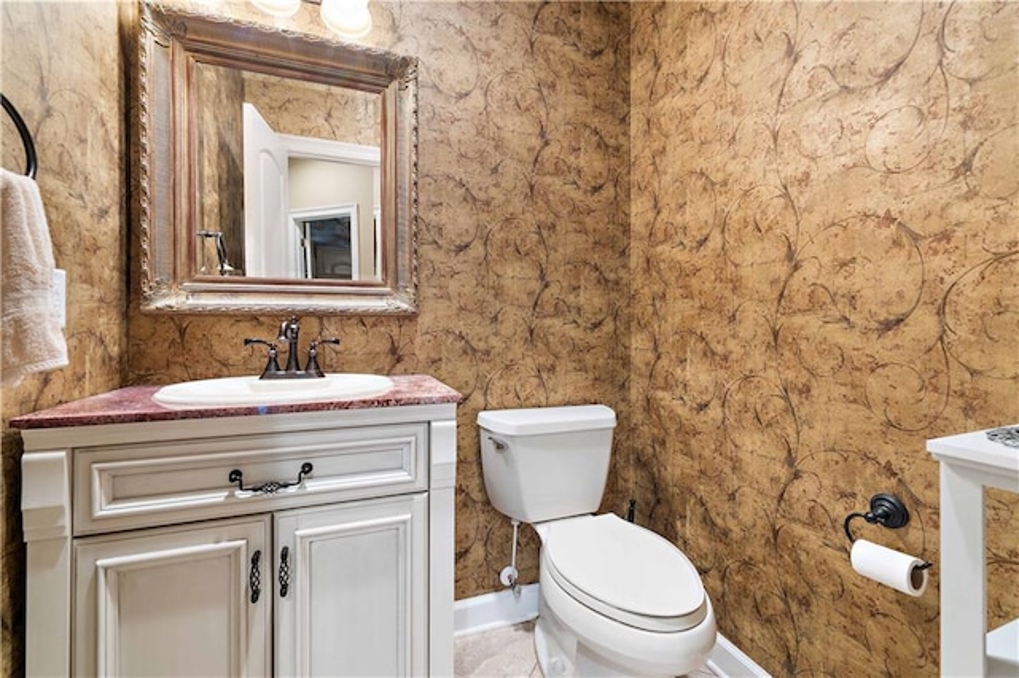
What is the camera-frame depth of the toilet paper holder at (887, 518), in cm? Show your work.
Opposite edges: (882, 493), (916, 569)
Real span across the view: about 18.2 cm
Span in pixels = sqrt((916 - 882)^2 + (569 - 493)^2) = 83 px
Focal length: about 470 px
Depth = focal length * real span / span in pixels = 470 * 18.2 / 83 = 103.1 cm
